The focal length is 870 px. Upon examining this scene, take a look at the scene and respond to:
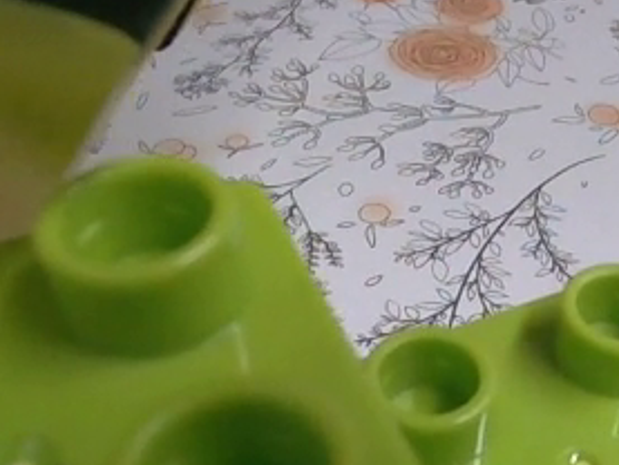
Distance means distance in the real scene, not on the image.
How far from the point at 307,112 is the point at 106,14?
257 millimetres

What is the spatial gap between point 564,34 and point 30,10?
31.9 centimetres

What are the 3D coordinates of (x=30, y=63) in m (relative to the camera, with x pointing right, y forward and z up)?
(-0.011, 0.037, 0.007)

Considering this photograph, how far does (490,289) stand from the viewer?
22.3 cm

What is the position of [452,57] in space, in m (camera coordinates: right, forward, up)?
(0.052, 0.318, 0.063)

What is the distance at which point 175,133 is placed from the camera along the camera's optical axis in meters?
0.28

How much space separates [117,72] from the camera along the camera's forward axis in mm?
37

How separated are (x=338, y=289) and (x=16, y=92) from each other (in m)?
0.19

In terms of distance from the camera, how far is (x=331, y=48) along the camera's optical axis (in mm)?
324

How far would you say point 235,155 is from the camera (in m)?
0.27

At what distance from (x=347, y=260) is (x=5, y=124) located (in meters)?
0.20

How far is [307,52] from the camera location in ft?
1.05

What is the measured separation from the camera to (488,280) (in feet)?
0.74

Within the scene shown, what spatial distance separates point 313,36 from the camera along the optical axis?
33.0 cm

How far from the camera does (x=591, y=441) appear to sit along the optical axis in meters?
0.06

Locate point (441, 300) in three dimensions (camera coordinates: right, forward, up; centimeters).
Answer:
(3.4, 22.1, -1.7)

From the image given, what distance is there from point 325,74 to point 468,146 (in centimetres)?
6.3
